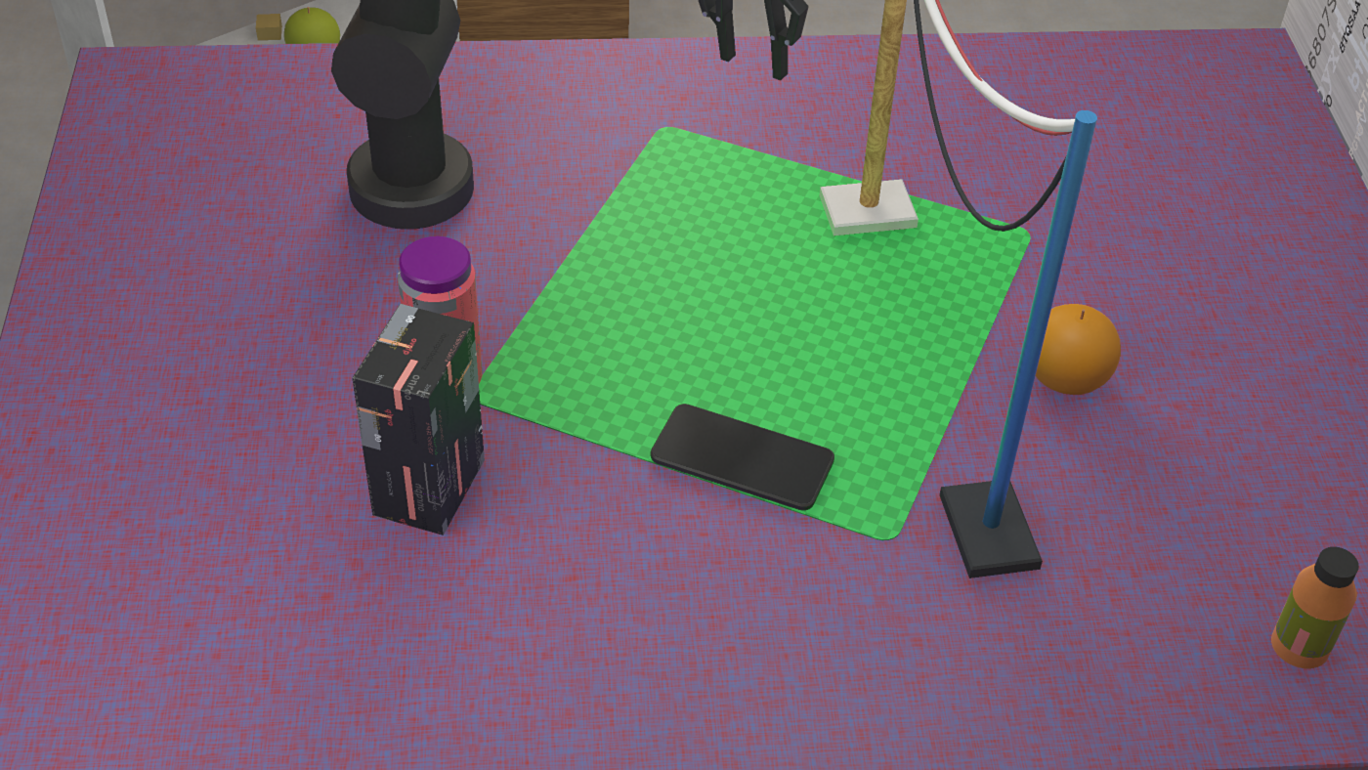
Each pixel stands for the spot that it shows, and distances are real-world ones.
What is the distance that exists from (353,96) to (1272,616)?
933mm

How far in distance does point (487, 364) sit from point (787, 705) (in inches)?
17.61

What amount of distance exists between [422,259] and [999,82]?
75.3cm

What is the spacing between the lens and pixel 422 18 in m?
1.636

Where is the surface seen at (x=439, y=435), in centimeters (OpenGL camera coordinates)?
(-19.5, -4.0, -143.7)

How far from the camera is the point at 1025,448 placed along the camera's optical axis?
5.249 ft

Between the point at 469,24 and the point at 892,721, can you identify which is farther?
the point at 469,24

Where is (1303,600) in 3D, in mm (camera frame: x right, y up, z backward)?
(479, -167, -1399)

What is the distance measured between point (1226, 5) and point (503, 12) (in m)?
1.378

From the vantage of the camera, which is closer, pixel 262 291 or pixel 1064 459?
pixel 1064 459

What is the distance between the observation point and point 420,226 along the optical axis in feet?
5.818

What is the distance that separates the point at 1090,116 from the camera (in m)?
1.213

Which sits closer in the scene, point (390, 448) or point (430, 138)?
point (390, 448)

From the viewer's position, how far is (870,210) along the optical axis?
1.793 m

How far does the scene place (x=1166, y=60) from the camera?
2012 millimetres

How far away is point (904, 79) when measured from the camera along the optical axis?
6.473 ft

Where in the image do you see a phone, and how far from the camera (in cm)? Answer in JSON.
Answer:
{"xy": [743, 456], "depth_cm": 157.0}

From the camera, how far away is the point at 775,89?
1954 millimetres
